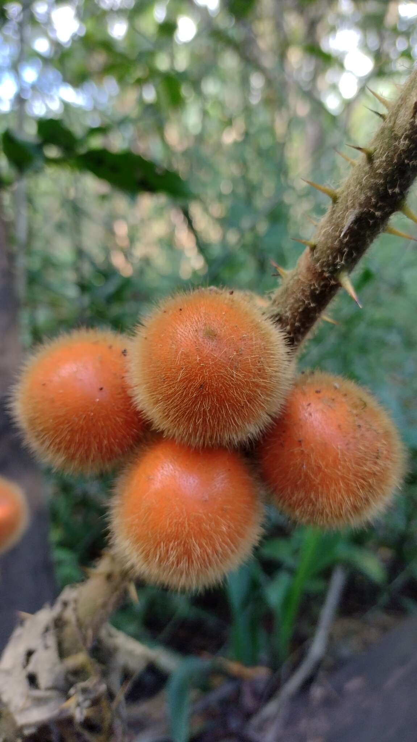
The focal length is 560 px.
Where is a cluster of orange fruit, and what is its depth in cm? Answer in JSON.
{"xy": [205, 434], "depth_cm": 12.2}
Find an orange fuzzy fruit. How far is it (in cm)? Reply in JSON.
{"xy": [209, 367], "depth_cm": 11.7}
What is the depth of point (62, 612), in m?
0.142
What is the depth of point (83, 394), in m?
0.132
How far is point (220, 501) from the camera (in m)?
0.122
